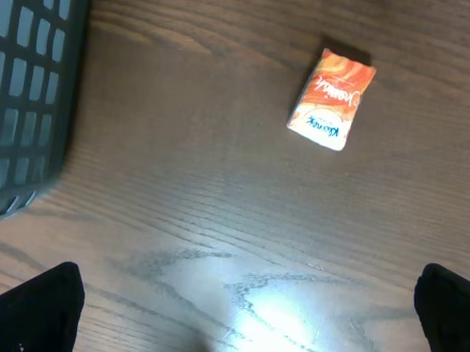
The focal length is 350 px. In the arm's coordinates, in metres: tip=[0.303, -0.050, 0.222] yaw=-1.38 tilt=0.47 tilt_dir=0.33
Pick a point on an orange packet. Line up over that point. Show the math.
Orange packet: pixel (342, 77)
Going straight down, the gripper lands at: (264, 197)
Offset right in the image ≈ 0.064 m
Offset up in the image ≈ 0.104 m
Image right, in the arm's axes = (cos(yaw), sin(yaw)) = (cos(-1.38), sin(-1.38)) = (0.190, -0.982)
Image up, in the arm's axes = (-sin(yaw), cos(yaw)) = (0.982, 0.190)
Move = offset right × image right + offset up × image up = 0.064 × (0.190, -0.982) + 0.104 × (0.982, 0.190) = (0.114, -0.043) m
New position = tip + move = (0.303, -0.050) + (0.114, -0.043) = (0.417, -0.093) m
Length of the move = √(0.114² + (-0.043)²) = 0.122 m
Lined up already (within 0.02 m)? 0.122 ≥ 0.02, so no
